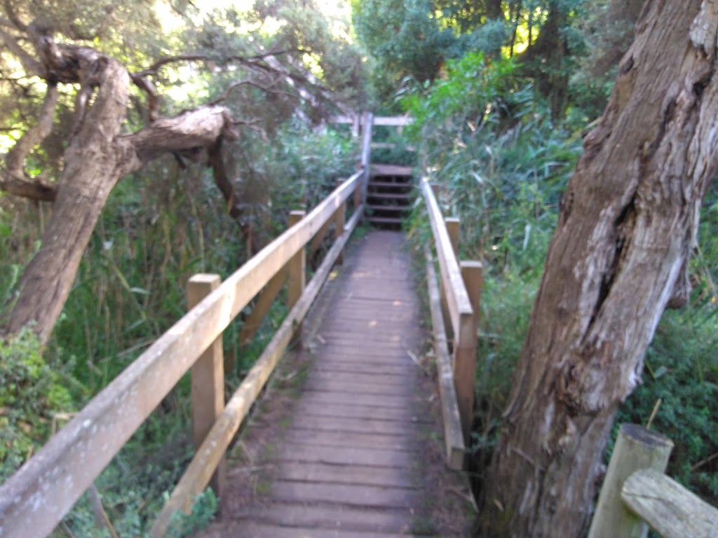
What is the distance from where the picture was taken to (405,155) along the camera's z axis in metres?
13.9

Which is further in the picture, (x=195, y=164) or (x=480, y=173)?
(x=480, y=173)

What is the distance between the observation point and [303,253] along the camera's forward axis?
14.6 ft

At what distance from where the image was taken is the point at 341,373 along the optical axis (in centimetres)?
410

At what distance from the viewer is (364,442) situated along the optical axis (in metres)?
3.26

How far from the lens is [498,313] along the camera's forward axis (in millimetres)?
3939

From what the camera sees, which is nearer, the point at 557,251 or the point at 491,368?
the point at 557,251

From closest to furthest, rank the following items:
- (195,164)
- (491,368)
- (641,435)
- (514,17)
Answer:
(641,435) → (491,368) → (195,164) → (514,17)

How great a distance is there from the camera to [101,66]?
3594 millimetres

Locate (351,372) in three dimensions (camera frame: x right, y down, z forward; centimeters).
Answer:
(-5, 74, 412)

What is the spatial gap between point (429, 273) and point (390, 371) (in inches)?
63.6

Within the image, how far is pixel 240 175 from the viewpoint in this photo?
5852 millimetres

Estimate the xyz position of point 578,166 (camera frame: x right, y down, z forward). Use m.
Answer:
(0.95, -0.44, 2.47)

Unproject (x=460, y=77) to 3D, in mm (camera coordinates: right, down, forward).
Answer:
(1496, -2831, 8453)

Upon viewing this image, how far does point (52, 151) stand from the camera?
171 inches

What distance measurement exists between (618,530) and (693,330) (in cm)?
193

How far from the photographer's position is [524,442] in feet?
8.30

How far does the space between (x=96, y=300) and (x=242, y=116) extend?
2.44 meters

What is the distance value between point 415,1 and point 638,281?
1003cm

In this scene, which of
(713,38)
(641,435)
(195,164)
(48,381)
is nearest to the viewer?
(641,435)

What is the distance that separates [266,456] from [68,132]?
294 centimetres

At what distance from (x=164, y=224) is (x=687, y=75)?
4.20 m

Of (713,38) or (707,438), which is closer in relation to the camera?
(713,38)
